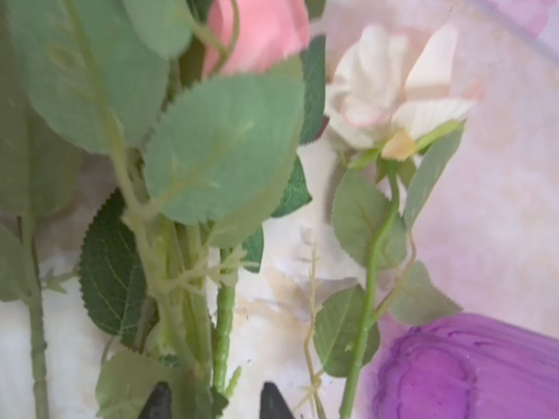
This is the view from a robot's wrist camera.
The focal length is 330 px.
Operator: Tell me how far it is between point column 541, row 206 and point column 448, row 221. Give it in inches. A rough figure will do. Leave out the unit.
Robot: 4
Operator: Compared with point column 448, row 221, is point column 77, row 260 closer to the camera? Reply YES or NO.
Robot: YES
Operator: Between point column 339, row 159 and point column 77, row 260, what's the distance (inches)? A rough figure will do. Leave out the unit.
Robot: 6
Operator: Less than 4 inches from the camera: is that where point column 331, row 215 is? Reply YES or NO.
Robot: NO
